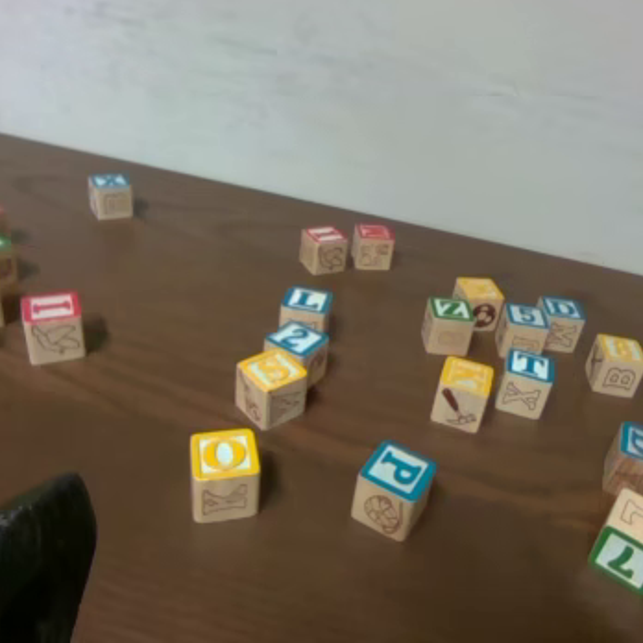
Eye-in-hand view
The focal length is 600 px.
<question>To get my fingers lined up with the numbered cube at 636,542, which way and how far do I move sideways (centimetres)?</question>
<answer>11 cm right.</answer>
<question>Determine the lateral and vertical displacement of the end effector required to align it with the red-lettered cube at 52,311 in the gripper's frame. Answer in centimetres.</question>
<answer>20 cm left, 8 cm down.</answer>
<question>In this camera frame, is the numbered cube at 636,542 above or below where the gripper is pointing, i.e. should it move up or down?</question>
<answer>Down.</answer>
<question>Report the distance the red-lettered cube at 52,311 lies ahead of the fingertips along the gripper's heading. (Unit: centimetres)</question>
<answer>About 24 cm.</answer>
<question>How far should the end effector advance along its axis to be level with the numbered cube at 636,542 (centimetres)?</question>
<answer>About 14 cm.</answer>
